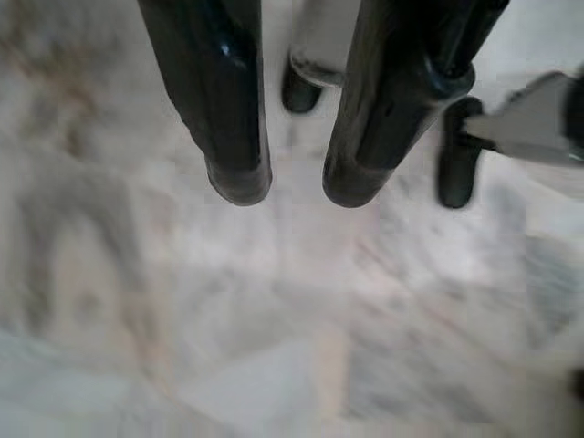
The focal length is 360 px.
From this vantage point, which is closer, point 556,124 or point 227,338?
point 556,124

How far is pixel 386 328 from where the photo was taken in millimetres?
654

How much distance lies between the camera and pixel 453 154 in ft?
1.977

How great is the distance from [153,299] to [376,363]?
417 mm

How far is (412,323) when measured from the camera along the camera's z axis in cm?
65.8

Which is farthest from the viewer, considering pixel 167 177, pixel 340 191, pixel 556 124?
pixel 167 177

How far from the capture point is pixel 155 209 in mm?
621

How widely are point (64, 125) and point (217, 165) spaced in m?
0.670

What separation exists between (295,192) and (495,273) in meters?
0.396

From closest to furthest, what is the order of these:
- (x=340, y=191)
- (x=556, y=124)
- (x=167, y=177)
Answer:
(x=340, y=191), (x=556, y=124), (x=167, y=177)

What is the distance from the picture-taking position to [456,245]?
2.134 feet

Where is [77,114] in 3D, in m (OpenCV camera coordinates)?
(-0.370, -0.174, 0.608)

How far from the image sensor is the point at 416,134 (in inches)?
2.58

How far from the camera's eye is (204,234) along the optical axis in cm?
62.8

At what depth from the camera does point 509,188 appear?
64.6 centimetres

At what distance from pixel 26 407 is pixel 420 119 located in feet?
3.464

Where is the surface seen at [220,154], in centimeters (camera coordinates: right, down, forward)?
(-1.4, -1.2, 7.0)

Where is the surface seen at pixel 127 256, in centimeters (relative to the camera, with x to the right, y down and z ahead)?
(-29.0, 7.0, 62.4)

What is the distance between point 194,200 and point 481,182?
509 mm

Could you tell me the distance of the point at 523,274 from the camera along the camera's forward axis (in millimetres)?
663

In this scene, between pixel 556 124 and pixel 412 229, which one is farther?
pixel 412 229

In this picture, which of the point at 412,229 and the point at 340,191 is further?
the point at 412,229

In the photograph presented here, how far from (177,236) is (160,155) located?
5.61 inches
